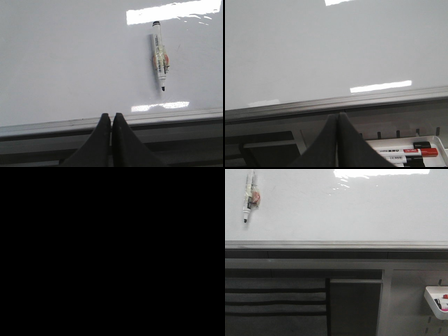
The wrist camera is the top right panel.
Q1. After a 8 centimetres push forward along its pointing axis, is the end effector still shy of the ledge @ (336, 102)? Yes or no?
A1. yes

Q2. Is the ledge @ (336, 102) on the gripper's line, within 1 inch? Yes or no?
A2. no

